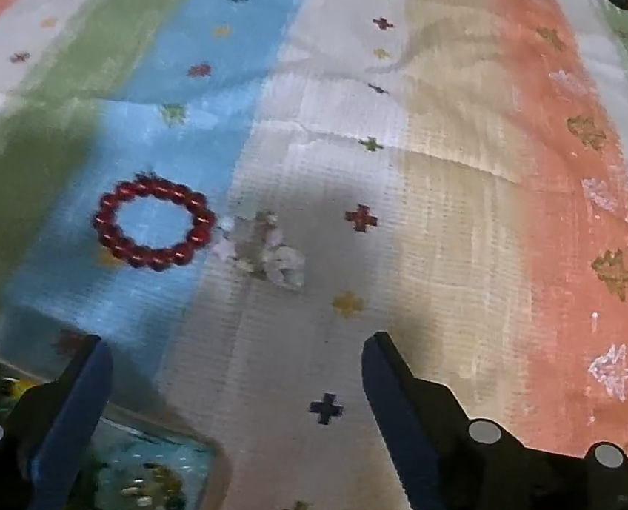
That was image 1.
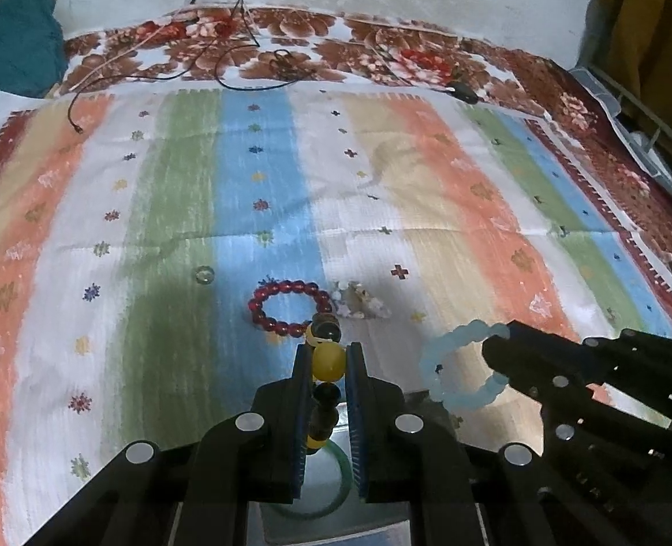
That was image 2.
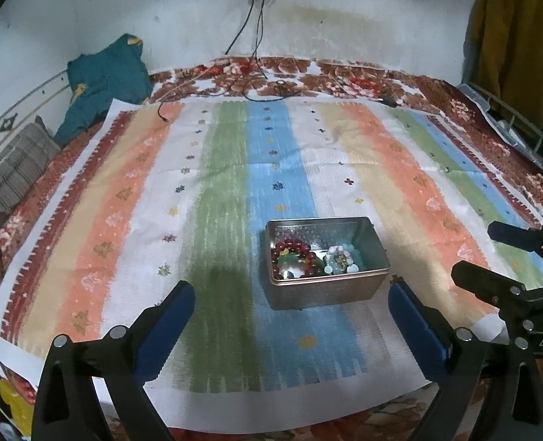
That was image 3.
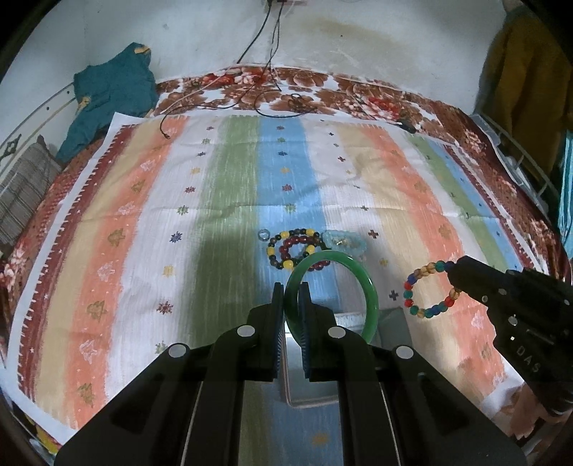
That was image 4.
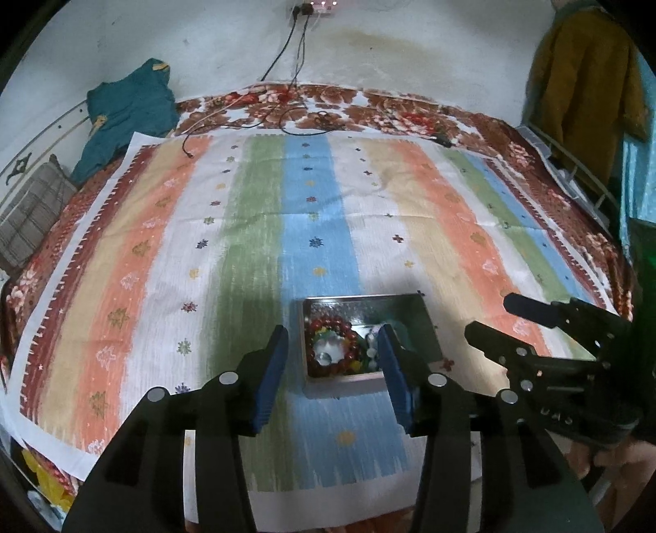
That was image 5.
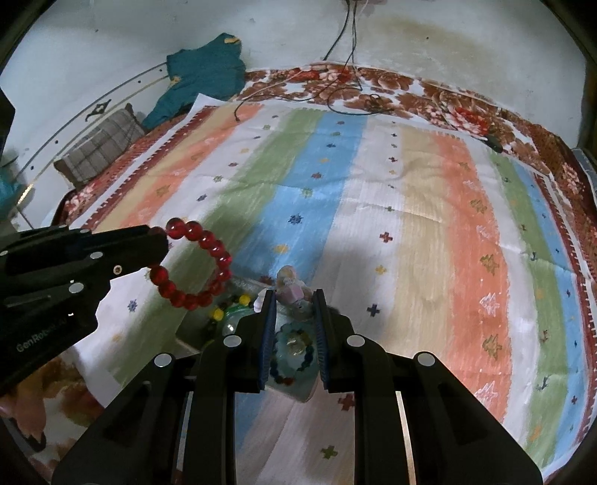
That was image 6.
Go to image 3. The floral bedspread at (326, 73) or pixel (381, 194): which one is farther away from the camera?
floral bedspread at (326, 73)
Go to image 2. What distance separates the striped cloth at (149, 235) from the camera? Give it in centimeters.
36.3
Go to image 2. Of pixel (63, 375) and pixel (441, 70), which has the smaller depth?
pixel (63, 375)
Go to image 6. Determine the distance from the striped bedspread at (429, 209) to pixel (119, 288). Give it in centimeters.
55.2
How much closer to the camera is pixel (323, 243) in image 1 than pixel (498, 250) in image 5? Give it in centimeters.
18.5
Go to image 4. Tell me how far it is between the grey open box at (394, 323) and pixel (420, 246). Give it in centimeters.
20.1
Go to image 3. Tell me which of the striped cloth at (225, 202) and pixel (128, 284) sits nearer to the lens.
pixel (128, 284)
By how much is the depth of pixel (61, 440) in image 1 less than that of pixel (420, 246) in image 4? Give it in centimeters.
29.0
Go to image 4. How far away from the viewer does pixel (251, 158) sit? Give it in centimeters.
46.5
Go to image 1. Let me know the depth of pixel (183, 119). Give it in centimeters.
31.0
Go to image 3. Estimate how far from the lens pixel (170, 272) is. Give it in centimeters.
31.8
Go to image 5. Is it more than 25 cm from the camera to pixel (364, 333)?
Yep
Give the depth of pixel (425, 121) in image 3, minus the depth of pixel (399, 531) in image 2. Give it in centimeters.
51.8
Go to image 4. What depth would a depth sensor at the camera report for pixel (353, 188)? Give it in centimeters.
43.3
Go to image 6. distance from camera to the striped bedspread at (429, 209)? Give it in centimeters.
35.0
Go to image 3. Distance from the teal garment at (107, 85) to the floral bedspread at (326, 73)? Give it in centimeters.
92.2
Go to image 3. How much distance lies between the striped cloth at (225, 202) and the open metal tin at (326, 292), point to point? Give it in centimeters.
24.0
